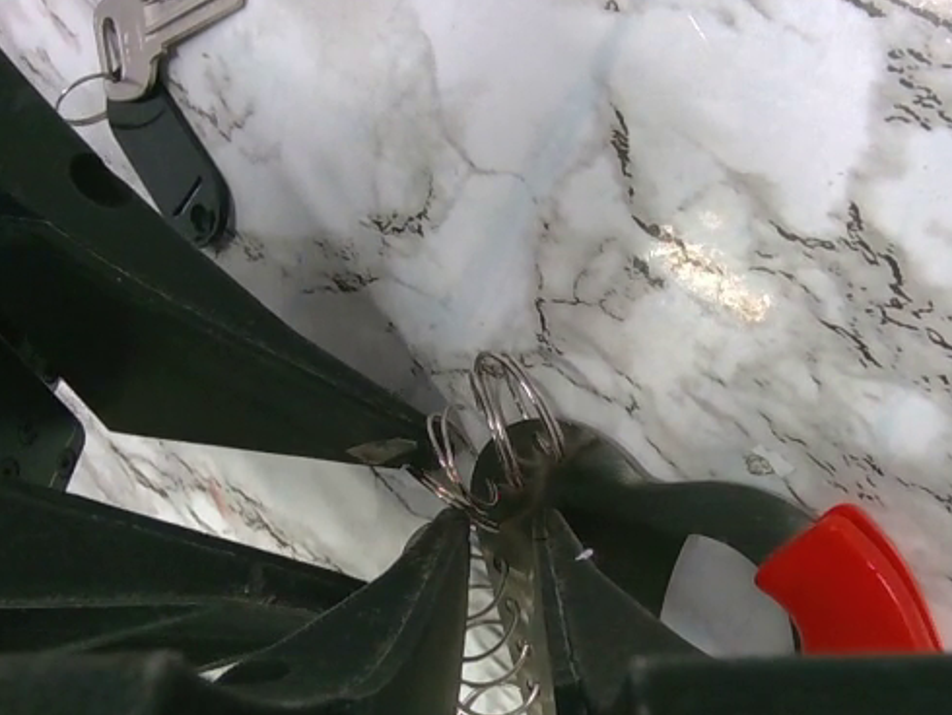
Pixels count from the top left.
Query: Distance from the jaw tips to the keys @ (166,100) along the approach axis?
A. 20 mm
B. 44 mm
C. 199 mm
D. 93 mm
Result: D
Query: Determine the left-right offset of the keys @ (166,100) from the fingertips.
A. 79 mm left
B. 79 mm right
Result: A
